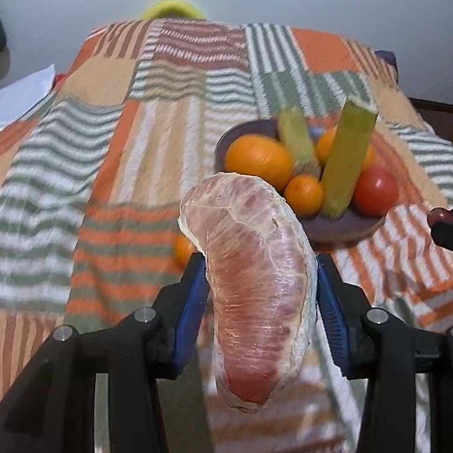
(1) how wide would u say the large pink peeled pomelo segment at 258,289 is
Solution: 4.3 cm.
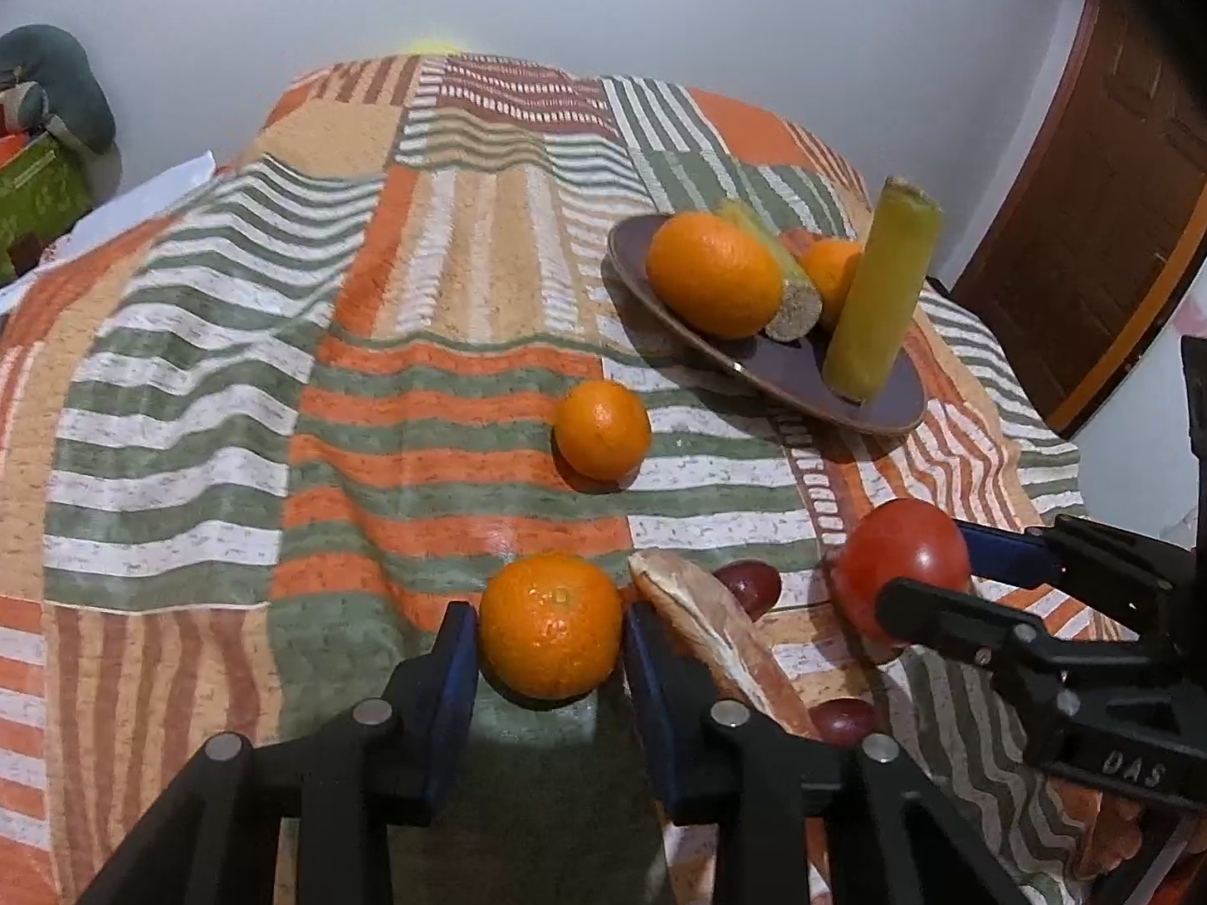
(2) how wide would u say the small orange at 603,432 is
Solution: 3.5 cm.
